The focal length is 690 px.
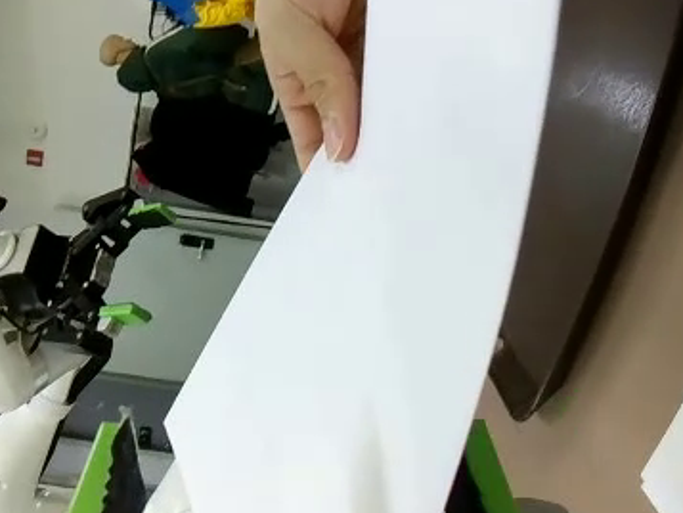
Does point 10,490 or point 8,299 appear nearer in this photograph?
point 8,299

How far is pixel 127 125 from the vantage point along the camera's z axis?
421.0 centimetres

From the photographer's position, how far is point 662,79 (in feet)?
1.271

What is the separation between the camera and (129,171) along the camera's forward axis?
4.343 meters

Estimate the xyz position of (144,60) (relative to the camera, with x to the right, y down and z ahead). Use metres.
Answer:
(-0.997, -1.003, 3.334)

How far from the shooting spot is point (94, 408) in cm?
485.0

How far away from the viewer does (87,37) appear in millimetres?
3937

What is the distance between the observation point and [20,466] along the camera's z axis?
0.788 metres

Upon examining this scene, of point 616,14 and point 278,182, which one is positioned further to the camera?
point 278,182

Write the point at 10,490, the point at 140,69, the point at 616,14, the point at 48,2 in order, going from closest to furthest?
the point at 616,14 < the point at 10,490 < the point at 140,69 < the point at 48,2

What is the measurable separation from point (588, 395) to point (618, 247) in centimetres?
10.7

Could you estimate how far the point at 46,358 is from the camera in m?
0.686

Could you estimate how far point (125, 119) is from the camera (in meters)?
4.193

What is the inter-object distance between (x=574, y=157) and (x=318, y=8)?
0.330 m

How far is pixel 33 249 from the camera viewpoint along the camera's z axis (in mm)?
547

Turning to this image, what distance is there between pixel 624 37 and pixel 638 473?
0.303 metres

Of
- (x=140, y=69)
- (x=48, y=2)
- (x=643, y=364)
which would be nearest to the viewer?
(x=643, y=364)

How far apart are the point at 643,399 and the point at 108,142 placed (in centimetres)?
427.9

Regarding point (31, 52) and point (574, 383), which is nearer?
point (574, 383)

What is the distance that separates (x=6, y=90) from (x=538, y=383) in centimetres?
434.6

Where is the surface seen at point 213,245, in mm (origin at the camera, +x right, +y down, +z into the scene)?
(-839, -68, 4489)

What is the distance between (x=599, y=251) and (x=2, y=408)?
590 mm

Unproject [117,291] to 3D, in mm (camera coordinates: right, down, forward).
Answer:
(-1510, 244, 4510)
